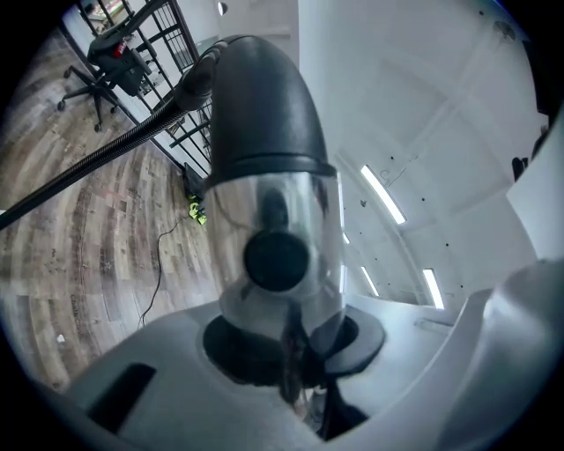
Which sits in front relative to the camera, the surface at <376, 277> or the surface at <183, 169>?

I'd say the surface at <183, 169>.

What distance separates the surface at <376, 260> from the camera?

Roughly 3.99 m from the viewpoint.

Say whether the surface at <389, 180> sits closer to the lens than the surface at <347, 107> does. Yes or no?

No.

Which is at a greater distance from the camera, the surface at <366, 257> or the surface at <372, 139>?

The surface at <366, 257> is deeper.

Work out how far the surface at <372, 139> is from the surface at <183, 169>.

Around 3.66 m, point to point.

